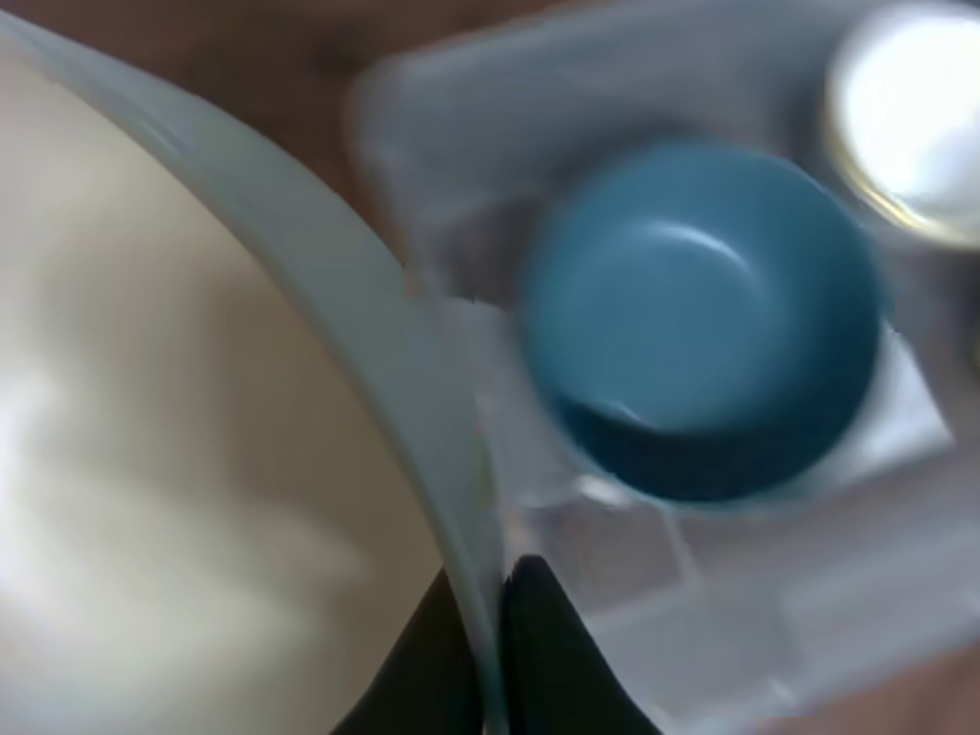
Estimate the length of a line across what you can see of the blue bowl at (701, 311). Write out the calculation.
True size ≈ 16.4 cm
Edges: (576, 443), (827, 192)
Size in pixels = √((827 - 576)² + (443 - 192)²) = 355 px
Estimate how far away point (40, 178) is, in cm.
12.5
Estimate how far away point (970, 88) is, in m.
0.37
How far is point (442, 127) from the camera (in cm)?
42.5
